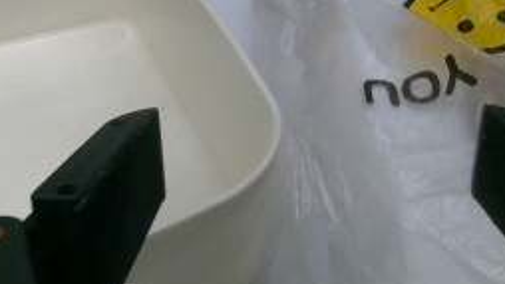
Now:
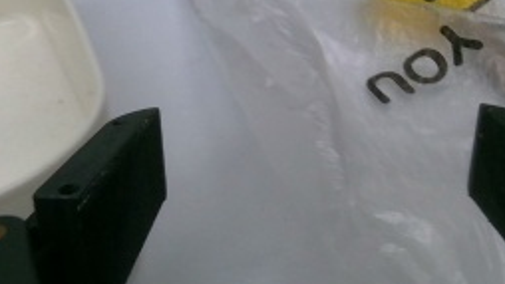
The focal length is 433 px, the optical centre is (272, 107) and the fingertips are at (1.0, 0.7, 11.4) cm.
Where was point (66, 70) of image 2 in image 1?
[166, 76]
